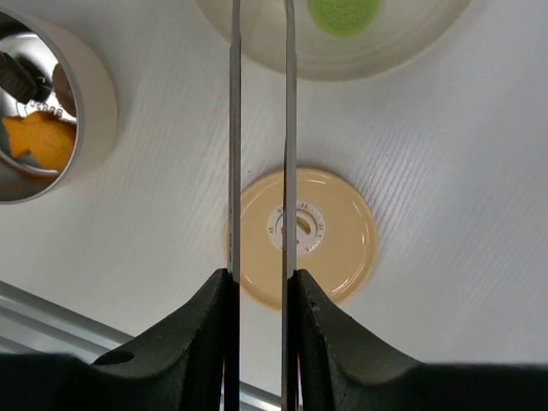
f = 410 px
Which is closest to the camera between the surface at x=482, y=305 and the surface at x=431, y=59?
the surface at x=431, y=59
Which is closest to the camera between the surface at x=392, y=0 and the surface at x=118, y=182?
the surface at x=392, y=0
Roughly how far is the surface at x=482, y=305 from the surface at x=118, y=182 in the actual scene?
301 mm
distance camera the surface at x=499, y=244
311 mm
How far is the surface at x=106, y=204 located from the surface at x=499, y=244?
303 mm
